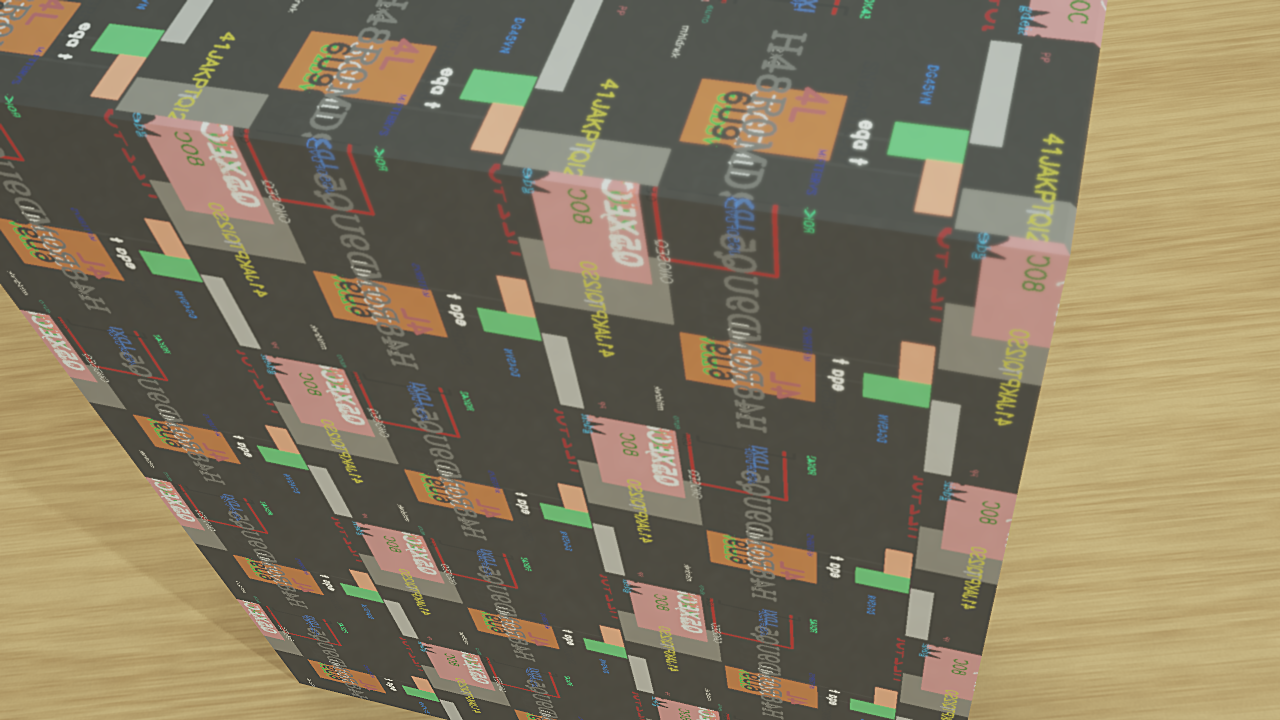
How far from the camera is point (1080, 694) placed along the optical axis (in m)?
0.327

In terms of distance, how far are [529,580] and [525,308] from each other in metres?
0.086

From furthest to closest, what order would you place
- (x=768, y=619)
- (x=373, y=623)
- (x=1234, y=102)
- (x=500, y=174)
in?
(x=1234, y=102) > (x=373, y=623) > (x=768, y=619) > (x=500, y=174)

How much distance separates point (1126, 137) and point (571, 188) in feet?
1.016

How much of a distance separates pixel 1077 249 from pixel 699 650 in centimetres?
20.1

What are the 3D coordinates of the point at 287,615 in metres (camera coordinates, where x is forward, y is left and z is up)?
(0.310, 0.078, -0.056)

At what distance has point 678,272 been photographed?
0.558 ft

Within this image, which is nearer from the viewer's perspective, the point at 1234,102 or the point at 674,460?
the point at 674,460

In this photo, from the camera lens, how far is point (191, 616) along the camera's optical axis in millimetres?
364

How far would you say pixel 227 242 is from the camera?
193 millimetres

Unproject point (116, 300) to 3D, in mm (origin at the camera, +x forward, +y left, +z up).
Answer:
(215, 80, 9)

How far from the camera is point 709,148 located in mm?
162

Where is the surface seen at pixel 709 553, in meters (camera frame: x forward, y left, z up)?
(0.228, -0.011, -0.031)

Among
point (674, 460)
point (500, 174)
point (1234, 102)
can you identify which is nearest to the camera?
point (500, 174)

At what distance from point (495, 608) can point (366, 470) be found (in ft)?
0.159

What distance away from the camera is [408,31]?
0.590ft

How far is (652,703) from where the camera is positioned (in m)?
0.291

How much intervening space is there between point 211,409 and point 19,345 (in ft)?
0.722

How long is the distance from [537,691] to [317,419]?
10.3 centimetres

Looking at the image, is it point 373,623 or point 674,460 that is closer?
point 674,460

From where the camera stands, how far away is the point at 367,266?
18.8 centimetres

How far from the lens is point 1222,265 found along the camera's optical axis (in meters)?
0.395
